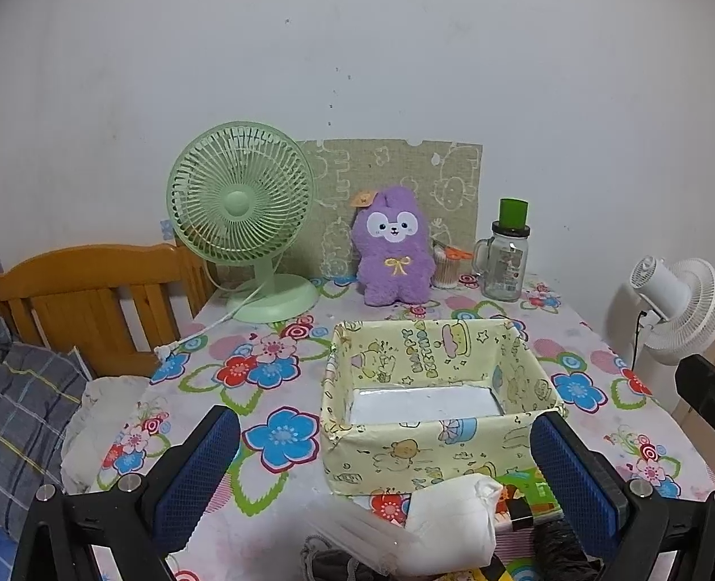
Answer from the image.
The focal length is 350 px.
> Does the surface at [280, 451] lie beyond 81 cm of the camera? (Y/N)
N
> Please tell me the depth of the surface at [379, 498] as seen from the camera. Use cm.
Around 27.4 cm
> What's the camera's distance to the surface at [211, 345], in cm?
Around 50.7 cm
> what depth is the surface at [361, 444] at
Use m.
Around 0.232 m
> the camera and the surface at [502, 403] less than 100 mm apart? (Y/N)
N
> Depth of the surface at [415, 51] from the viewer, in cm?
Around 54.8 cm
